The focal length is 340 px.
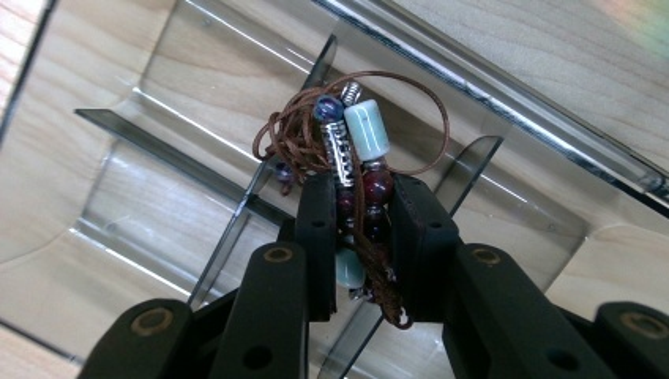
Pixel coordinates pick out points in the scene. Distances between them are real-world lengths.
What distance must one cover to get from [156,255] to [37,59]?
88 mm

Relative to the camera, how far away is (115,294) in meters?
0.15

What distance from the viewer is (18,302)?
5.89 inches

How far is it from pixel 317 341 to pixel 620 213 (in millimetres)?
130

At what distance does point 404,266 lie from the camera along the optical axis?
85 mm

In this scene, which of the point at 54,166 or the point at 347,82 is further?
the point at 54,166

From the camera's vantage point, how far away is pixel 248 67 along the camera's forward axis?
0.13 meters

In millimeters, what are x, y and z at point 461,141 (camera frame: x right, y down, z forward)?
(47, -18, 127)

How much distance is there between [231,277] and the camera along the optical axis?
0.466 ft

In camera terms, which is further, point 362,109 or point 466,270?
point 362,109

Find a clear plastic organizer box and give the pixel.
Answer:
(158, 166)

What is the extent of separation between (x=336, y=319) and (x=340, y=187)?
7.2cm

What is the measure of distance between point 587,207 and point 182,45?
6.48 inches

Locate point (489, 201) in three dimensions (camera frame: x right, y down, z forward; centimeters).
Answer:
(6.0, 0.5, 13.2)

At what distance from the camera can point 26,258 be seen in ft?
0.48

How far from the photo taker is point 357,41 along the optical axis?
0.12m

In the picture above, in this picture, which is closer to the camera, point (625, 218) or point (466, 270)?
point (466, 270)

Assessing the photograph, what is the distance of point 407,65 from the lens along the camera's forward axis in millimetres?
123
